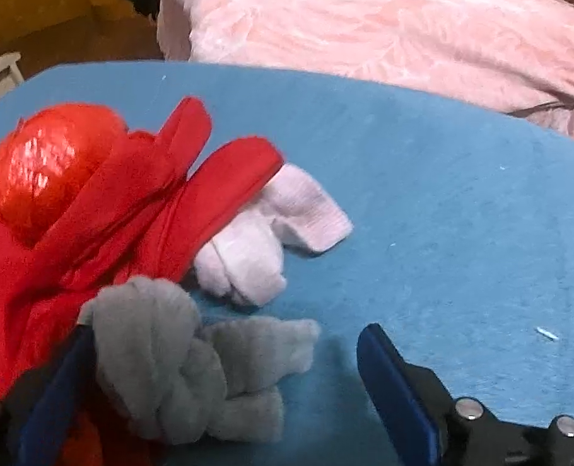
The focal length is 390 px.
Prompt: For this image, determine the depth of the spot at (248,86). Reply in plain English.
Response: The range from the camera to the spot at (248,86) is 29.4 cm.

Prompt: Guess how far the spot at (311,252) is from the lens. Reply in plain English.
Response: The range from the camera to the spot at (311,252) is 17.6 cm.

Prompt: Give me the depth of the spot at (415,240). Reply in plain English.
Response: The spot at (415,240) has a depth from the camera of 18.0 cm.

